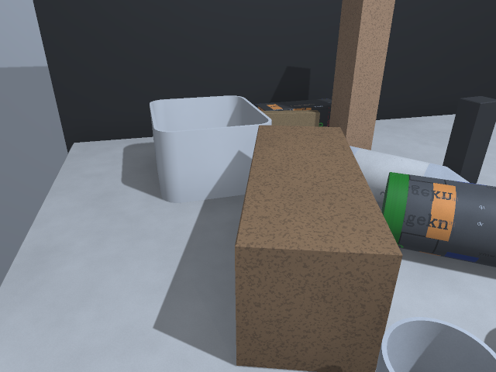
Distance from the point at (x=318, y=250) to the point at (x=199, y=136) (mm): 223
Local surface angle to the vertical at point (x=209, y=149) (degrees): 0
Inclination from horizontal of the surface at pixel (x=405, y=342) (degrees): 89
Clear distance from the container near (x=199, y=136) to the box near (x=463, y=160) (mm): 208
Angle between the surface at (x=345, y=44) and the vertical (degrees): 0
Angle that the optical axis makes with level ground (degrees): 26
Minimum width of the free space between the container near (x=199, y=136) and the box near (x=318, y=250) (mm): 21
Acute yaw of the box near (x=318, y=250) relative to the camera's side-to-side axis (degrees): 85
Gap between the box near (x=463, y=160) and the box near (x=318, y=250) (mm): 158
